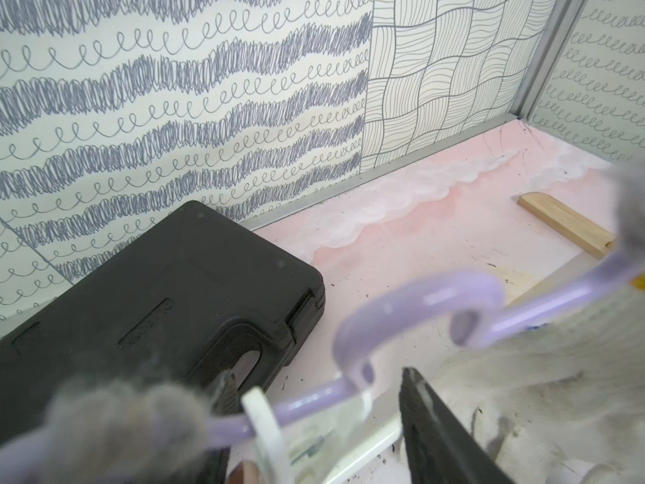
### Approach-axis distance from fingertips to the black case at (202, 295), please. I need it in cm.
12.3 cm.

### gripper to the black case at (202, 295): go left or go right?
Left.

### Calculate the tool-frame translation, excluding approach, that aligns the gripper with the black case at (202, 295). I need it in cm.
Left: 9.6 cm, down: 6.6 cm.

